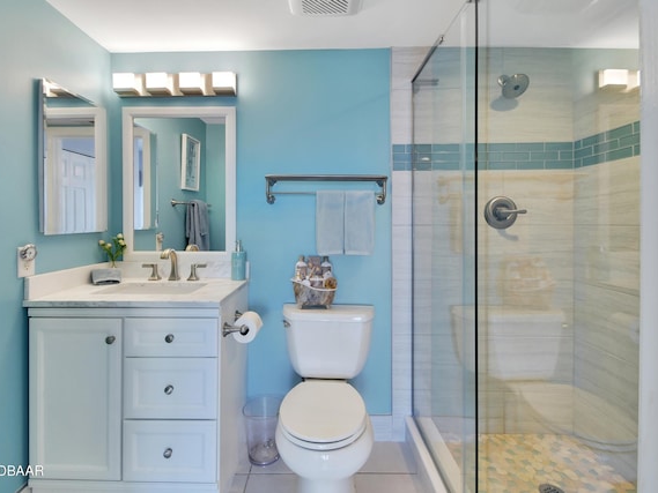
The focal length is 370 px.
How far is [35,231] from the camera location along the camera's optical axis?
5.00 ft

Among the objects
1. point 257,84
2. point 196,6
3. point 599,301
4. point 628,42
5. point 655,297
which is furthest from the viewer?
point 257,84

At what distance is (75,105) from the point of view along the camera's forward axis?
1726 mm

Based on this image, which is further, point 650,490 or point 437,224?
point 437,224

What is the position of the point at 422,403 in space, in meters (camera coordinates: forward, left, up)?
(1.91, -0.49, -0.82)

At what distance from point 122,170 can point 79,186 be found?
12.8 inches

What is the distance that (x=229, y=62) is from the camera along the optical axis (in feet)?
6.65

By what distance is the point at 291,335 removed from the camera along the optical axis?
5.92 ft

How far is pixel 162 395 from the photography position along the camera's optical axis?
4.79 ft

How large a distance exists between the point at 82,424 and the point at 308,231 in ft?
4.35

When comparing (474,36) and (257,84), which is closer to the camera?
(474,36)

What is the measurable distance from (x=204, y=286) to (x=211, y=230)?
36 cm

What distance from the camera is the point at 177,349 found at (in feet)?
4.79

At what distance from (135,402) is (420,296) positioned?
55.3 inches

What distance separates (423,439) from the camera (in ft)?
6.06

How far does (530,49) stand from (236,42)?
55.5 inches

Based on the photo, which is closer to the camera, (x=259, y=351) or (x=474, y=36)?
(x=474, y=36)

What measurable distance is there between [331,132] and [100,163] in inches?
49.0

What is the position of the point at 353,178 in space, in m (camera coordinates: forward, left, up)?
(1.97, -0.13, 0.37)

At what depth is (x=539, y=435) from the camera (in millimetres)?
1549

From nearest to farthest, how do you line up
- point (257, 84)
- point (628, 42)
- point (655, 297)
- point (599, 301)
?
point (655, 297) → point (628, 42) → point (599, 301) → point (257, 84)

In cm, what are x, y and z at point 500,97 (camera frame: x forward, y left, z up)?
(139, -64, 56)

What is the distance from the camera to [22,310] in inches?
57.0
